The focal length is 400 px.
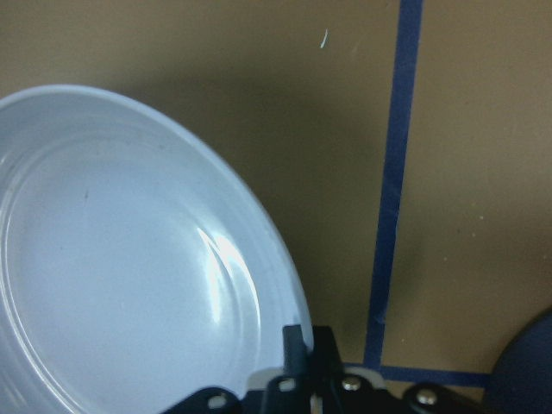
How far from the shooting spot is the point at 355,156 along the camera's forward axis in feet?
0.65

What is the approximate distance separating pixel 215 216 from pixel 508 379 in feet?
0.59

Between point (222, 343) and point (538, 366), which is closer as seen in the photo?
point (222, 343)

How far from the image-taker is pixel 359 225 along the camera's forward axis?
0.684ft

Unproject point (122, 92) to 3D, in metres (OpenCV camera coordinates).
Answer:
(-0.078, -0.057, 0.201)

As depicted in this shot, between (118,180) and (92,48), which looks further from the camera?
(92,48)

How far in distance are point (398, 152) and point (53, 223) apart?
0.541 feet

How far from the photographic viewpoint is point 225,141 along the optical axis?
0.664 feet

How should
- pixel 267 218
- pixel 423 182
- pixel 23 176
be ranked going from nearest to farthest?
pixel 267 218 < pixel 23 176 < pixel 423 182

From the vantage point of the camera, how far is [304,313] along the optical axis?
158mm

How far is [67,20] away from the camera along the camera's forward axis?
0.19 meters

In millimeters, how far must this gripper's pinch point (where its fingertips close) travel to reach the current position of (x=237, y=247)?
51

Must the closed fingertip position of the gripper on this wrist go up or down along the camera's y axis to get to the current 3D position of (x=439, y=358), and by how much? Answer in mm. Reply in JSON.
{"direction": "down", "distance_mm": 28}

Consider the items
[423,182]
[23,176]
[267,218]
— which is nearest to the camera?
[267,218]

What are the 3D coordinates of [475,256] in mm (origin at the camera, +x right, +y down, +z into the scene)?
(102, 26, 207)

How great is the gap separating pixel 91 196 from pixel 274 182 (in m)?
0.09

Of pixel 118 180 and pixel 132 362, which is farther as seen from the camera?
pixel 132 362

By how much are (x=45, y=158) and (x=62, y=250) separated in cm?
4.3

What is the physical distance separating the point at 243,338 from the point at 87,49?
0.16 metres

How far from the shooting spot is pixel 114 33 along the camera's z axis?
0.19 m

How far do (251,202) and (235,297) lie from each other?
0.157 feet

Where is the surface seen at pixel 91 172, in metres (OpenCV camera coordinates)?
(-0.080, -0.015, 0.172)

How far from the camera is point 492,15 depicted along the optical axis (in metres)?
0.17

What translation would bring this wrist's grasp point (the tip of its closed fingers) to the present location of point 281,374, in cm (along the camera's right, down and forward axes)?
(-1.1, -0.6, -3.7)

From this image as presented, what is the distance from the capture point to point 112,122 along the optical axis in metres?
0.16

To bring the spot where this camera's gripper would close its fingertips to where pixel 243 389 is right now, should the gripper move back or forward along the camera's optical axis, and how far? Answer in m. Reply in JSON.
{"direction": "forward", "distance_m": 0.025}

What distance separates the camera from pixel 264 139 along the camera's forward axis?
200 mm
